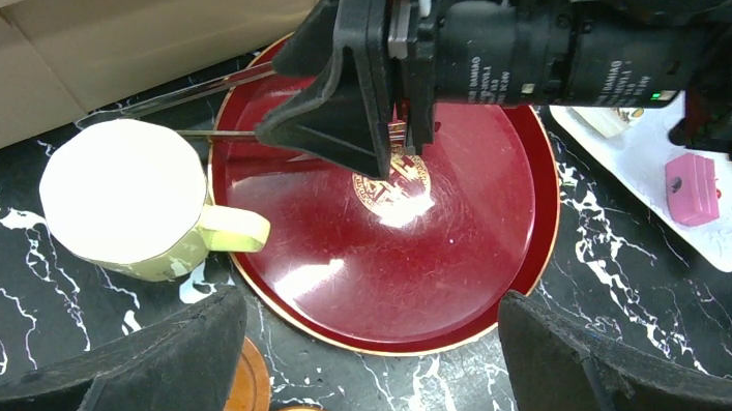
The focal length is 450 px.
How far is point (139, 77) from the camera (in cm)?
33.9
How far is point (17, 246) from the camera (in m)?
0.32
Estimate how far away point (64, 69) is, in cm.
29.1
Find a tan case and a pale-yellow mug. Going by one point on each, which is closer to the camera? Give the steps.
Tan case: at (54, 52), depth: about 27.4 cm
Pale-yellow mug: at (134, 216), depth: about 23.9 cm
Compare the depths: 23.9 < 27.4
Closer to the camera: pale-yellow mug
